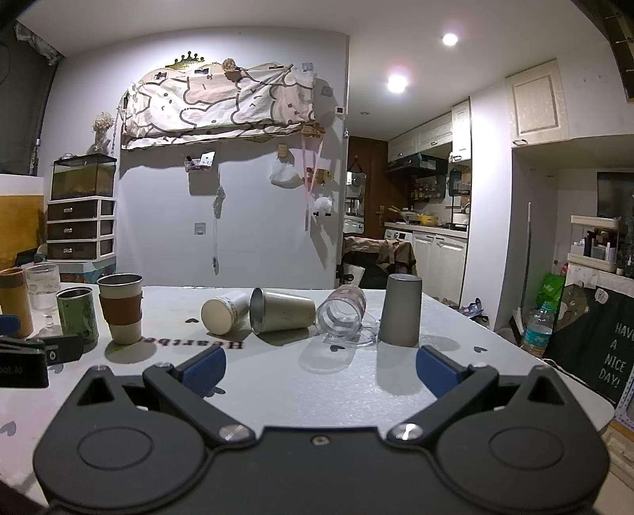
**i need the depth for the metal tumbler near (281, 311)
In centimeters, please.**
about 48.0 centimeters

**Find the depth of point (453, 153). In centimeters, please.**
about 205.7 centimeters

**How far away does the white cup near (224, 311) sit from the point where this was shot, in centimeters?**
about 45.9 centimeters

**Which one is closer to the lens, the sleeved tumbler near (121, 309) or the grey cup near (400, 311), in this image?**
the sleeved tumbler

